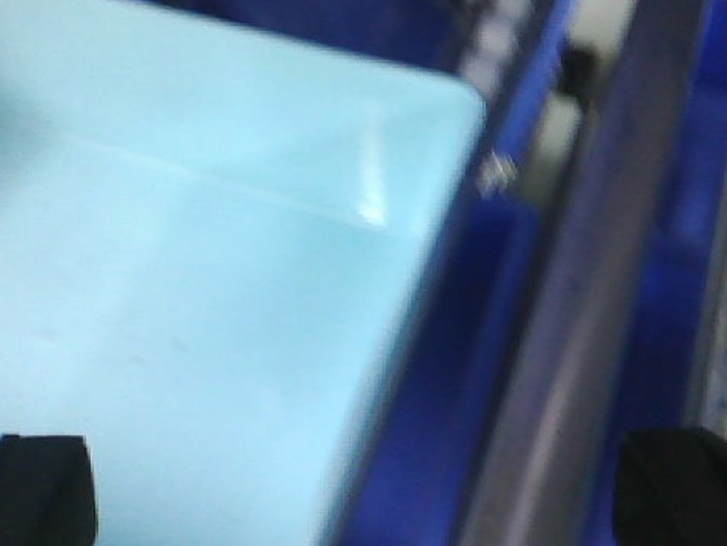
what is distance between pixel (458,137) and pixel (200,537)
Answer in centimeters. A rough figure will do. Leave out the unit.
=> 18
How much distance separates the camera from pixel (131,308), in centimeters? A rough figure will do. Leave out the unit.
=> 34
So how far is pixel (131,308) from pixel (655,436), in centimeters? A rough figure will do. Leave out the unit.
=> 27
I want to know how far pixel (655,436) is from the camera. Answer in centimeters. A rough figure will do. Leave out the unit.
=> 11
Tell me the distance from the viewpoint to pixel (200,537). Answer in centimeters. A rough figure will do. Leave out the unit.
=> 29
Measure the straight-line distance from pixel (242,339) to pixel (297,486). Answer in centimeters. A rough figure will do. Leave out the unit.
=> 7
